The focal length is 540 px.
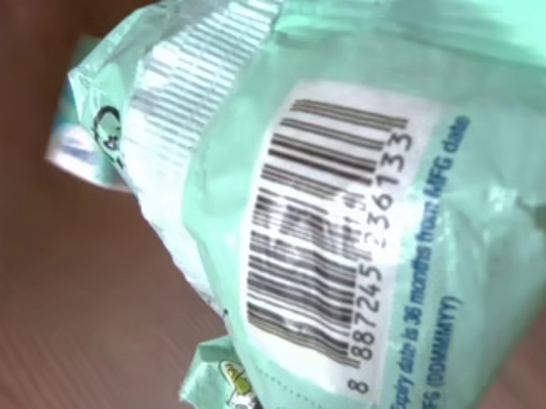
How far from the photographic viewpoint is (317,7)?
73mm

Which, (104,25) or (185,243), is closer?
(185,243)

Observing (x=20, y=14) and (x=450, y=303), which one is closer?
(x=450, y=303)

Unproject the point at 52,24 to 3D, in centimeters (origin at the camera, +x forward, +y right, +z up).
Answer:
(37.4, -14.4, 11.9)

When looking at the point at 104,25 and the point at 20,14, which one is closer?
the point at 104,25

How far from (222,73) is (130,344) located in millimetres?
263

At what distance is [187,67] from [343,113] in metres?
0.027

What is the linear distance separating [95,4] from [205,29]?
31.4 cm

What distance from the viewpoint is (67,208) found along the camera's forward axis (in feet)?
1.138

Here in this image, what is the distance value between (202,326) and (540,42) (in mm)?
247

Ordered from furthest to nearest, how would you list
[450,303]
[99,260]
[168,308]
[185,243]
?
[99,260]
[168,308]
[185,243]
[450,303]

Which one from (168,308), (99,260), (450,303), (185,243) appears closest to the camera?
(450,303)

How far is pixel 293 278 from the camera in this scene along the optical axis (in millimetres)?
62

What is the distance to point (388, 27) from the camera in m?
0.068

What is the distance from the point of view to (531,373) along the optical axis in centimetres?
20.5

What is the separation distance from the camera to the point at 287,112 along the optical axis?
66 mm

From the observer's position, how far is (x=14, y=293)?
36.2cm

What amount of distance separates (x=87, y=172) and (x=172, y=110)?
23.8cm

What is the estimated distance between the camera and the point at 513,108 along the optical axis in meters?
0.057

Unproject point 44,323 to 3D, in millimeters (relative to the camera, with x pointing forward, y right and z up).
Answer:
(346, -137, -72)

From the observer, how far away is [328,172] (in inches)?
2.36

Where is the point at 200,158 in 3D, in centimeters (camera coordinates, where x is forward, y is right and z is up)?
(7.3, -0.9, 0.6)
